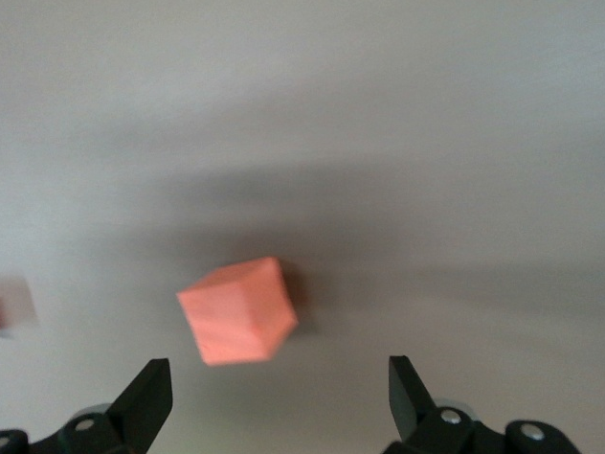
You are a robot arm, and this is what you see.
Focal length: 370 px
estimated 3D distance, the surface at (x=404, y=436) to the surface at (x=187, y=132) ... 29.3 cm
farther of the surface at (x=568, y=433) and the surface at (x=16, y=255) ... The surface at (x=16, y=255)
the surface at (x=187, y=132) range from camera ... 33.0 cm
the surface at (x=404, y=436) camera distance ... 12.1 cm
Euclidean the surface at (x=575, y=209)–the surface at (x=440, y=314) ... 11.9 cm
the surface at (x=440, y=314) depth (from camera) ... 29.1 cm
